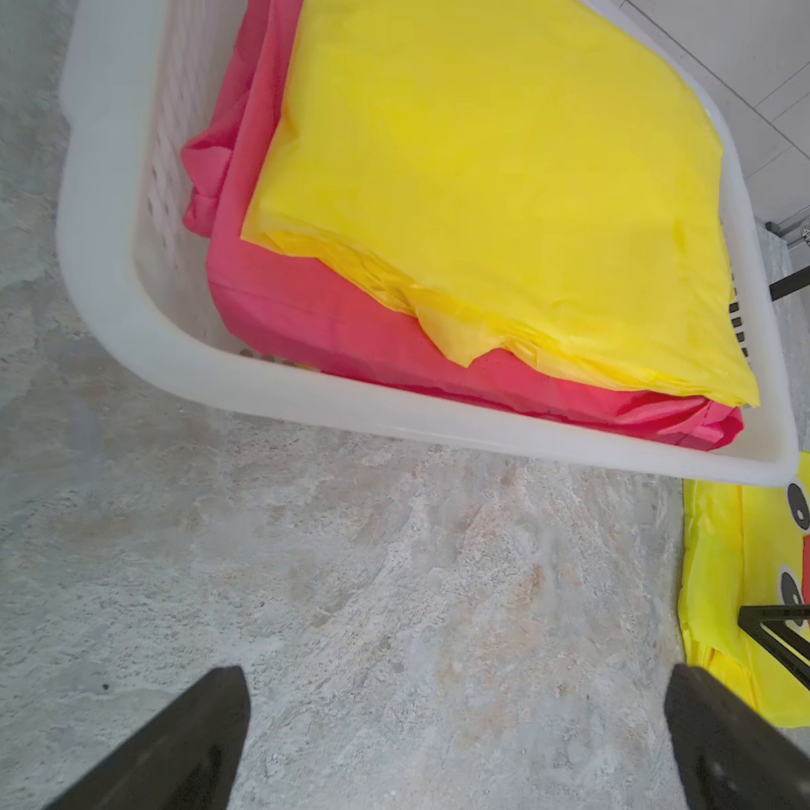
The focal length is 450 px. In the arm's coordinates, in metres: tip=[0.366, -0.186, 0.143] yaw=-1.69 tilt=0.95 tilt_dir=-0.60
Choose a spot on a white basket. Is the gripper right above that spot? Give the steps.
White basket: pixel (104, 267)
Spot straight below the gripper: (303, 628)
Error right in the picture ≈ -0.080 m
Error up in the picture ≈ 0.082 m
Picture right, in the arm's axes = (cos(yaw), sin(yaw)) = (cos(-1.69), sin(-1.69)) = (-0.119, -0.993)
Picture up, in the arm's axes = (-sin(yaw), cos(yaw)) = (0.993, -0.119)
Move = error right * picture right + error up * picture up = -0.080 * (-0.119, -0.993) + 0.082 * (0.993, -0.119) = (0.091, 0.070) m
New position = tip + move = (0.366, -0.186) + (0.091, 0.070) = (0.457, -0.116) m
Length of the move = sqrt(0.091^2 + 0.070^2) = 0.115 m
Lined up (within 0.02 m)? 0.115 >= 0.02, so no
